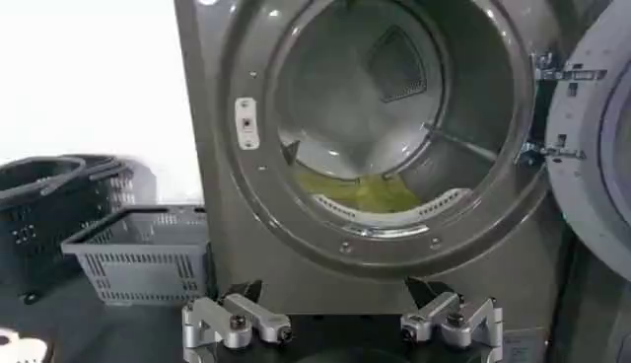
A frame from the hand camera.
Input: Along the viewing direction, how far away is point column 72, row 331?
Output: approx. 37 mm
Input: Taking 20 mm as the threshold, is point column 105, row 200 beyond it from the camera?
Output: yes
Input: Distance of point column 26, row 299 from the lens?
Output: approx. 41 mm
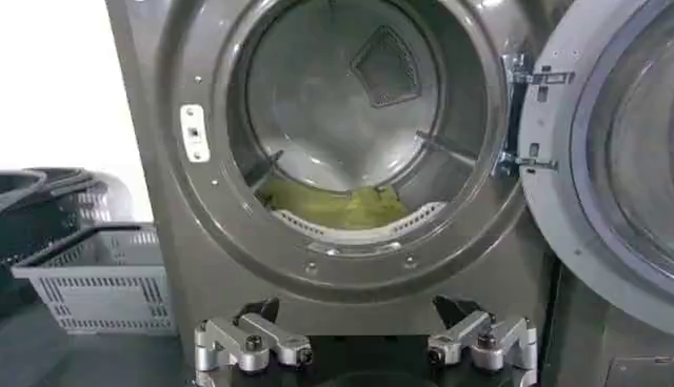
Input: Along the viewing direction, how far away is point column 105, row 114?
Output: approx. 51 mm
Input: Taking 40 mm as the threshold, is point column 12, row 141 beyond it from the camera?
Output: yes
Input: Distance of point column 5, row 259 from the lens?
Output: approx. 41 mm
